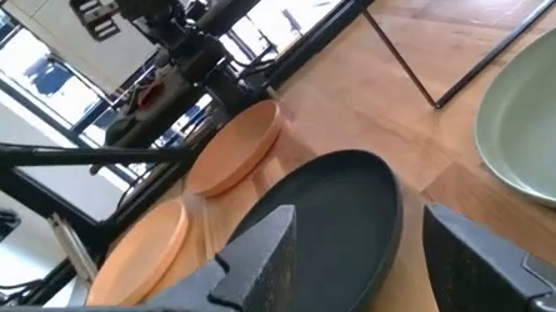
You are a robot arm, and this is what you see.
> How much distance separates the camera from pixel (161, 130)? Give it in cm. Roughly is fine. Number only.
108
> depth of pixel (305, 187)
Give it in cm. Roughly is fine. Number only.
40
> quick q: pixel (273, 157) under 40 cm from the cam? Reply YES or NO.
NO
> From the camera's point of view, is pixel (69, 76) more than 700 cm away? Reply YES or NO.
NO
> Find the real distance, not the image one, between pixel (161, 130) and pixel (305, 187). Give it in cm. Roughly is fine. Number only.
76
> Farther one, pixel (111, 296) or pixel (83, 301)?
pixel (83, 301)
> If I'm looking through this camera, how far away is pixel (100, 261)? Give it in cm. Roughly is fine. Number only.
76
